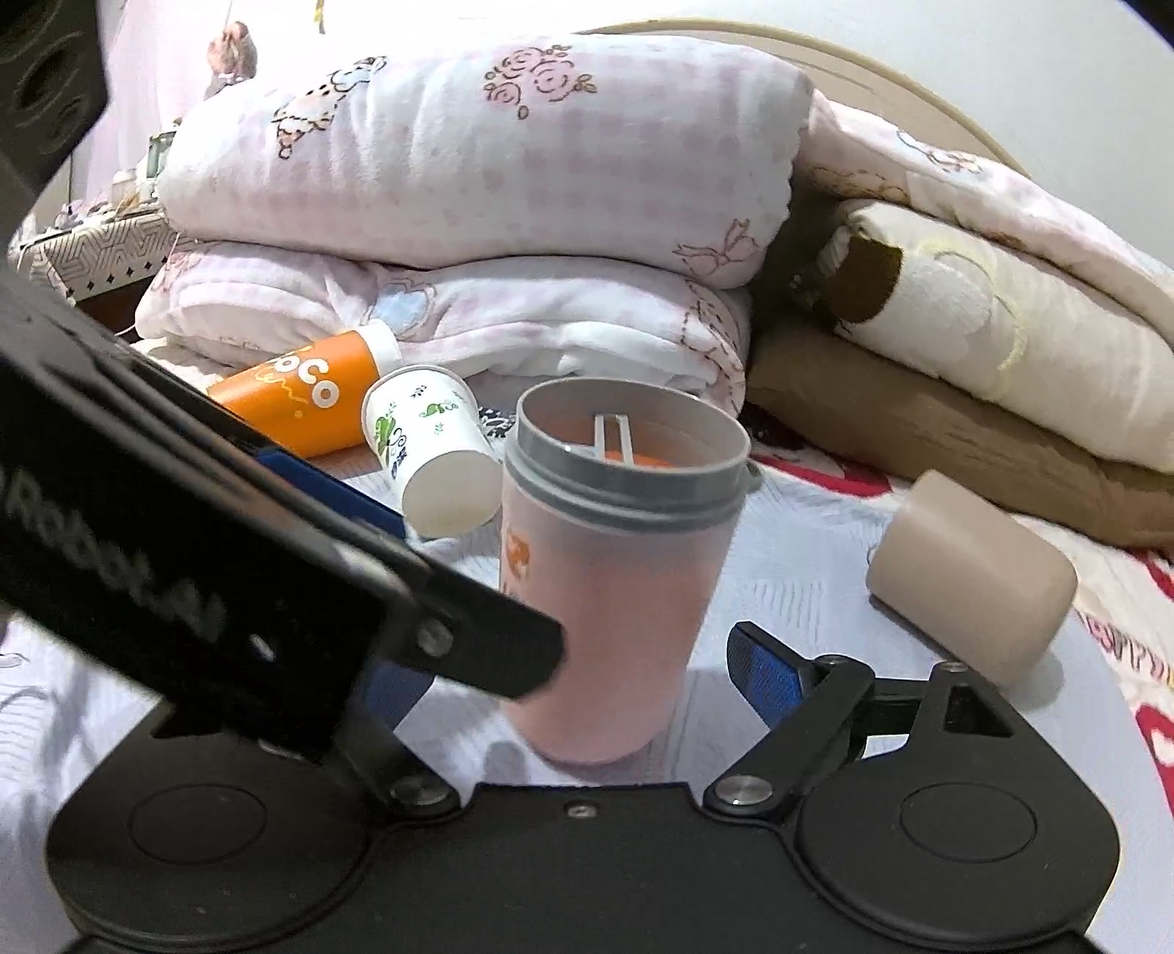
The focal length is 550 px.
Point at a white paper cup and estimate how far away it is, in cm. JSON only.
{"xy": [422, 422], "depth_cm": 25.2}
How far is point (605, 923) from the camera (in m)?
0.039
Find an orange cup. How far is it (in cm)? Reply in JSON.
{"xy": [303, 398], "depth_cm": 28.4}
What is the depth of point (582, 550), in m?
0.117
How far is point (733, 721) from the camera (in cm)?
19.1
